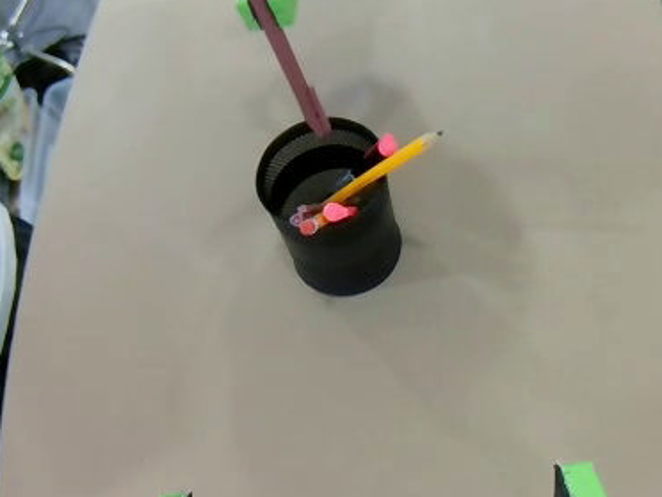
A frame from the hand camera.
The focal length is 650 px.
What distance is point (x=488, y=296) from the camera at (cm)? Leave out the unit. 44.3
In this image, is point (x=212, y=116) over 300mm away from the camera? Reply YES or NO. YES.
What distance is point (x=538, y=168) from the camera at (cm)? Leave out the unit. 48.3
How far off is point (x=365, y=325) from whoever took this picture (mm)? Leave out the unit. 450
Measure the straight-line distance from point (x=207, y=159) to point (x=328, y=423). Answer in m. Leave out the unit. 0.253
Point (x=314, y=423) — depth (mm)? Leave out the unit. 423
